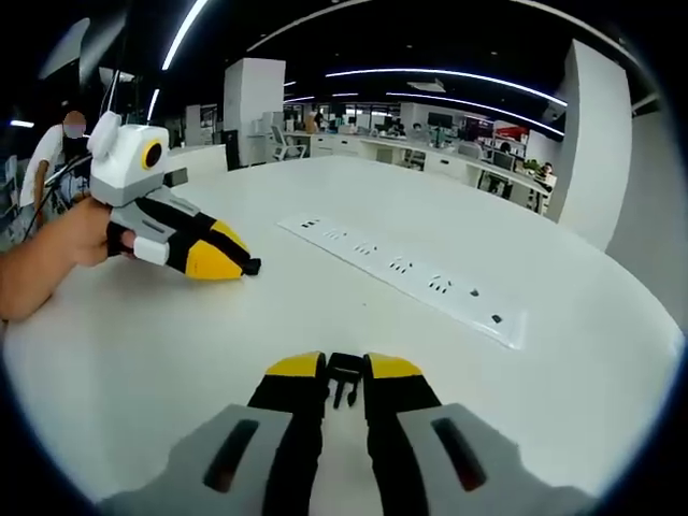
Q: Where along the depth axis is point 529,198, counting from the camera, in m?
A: Around 2.760 m
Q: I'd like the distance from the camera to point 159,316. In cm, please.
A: Around 13.3 cm
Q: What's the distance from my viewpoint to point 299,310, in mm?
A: Around 159 mm
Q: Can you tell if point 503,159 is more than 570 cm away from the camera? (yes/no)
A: No
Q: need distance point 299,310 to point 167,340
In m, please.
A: Around 0.106 m
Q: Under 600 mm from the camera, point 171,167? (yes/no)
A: No
